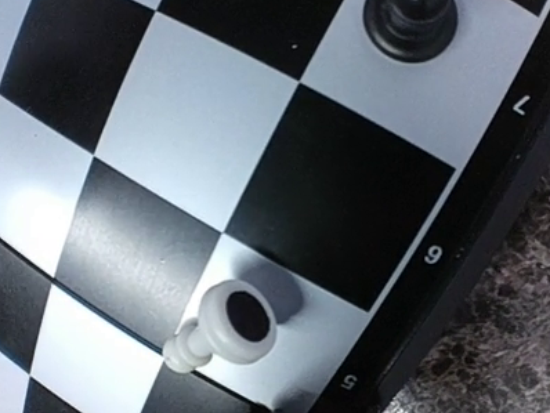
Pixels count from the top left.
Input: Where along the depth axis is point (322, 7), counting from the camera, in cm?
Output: Approx. 7.7 centimeters.
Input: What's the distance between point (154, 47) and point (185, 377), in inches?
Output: Approx. 2.7 inches.
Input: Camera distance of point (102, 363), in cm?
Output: Approx. 10.3 centimeters.
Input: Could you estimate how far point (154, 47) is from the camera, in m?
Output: Approx. 0.085 meters.
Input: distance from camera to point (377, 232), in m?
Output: Approx. 0.083 meters.
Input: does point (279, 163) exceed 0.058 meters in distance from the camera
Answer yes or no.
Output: Yes.
